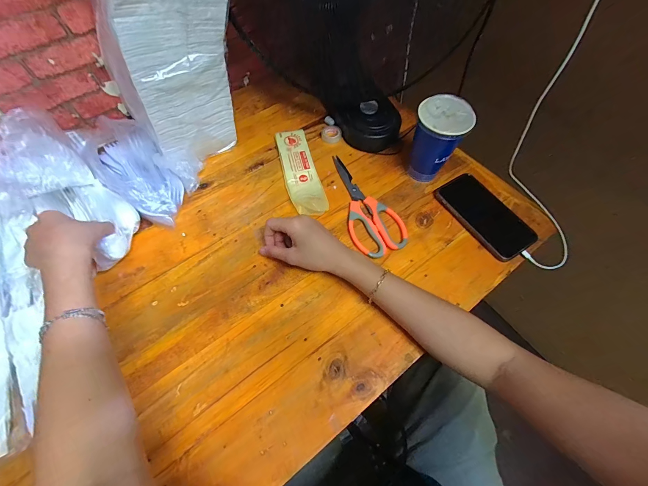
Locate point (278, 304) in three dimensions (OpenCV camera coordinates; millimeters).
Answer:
(-62, 83, 399)

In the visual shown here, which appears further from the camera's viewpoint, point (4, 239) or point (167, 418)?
point (4, 239)

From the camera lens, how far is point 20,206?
434mm

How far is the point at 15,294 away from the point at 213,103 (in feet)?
1.21

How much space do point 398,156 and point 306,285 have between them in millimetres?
295

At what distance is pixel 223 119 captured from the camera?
19.23 inches

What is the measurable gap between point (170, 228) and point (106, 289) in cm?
11.5

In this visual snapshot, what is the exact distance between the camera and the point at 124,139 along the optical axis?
47.2cm

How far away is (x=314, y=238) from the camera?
387 mm

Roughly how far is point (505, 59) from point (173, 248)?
22.69 inches

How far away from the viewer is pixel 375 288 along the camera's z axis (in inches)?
14.48

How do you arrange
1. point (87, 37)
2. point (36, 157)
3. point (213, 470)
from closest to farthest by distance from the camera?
point (213, 470)
point (36, 157)
point (87, 37)

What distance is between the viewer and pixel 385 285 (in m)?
0.37

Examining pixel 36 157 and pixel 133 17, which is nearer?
pixel 133 17

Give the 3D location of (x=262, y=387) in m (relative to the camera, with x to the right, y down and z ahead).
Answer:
(-0.073, 0.173, 0.351)

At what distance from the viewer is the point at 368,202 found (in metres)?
0.47

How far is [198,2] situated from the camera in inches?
13.96

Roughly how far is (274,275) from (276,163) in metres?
0.21

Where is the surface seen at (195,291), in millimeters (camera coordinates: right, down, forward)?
(-179, 68, 409)

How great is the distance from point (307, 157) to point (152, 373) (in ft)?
1.27

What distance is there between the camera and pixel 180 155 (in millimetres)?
478

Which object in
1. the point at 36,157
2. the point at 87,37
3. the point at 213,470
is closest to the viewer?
the point at 213,470

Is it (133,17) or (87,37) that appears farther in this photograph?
(87,37)
